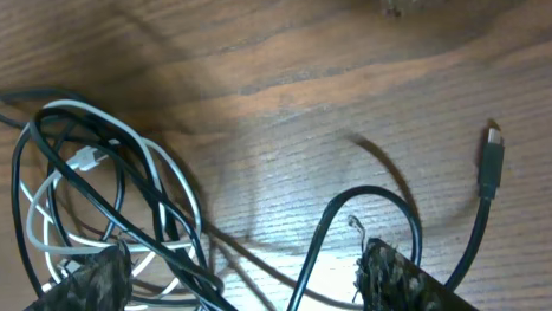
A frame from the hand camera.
depth reading for the surface at 283,224 (centimetres) = 22.5
3D dist the surface at 283,224 to the surface at 166,231 (centimetres) = 6.9
the surface at 212,309 range from camera (centimetres) = 21.5
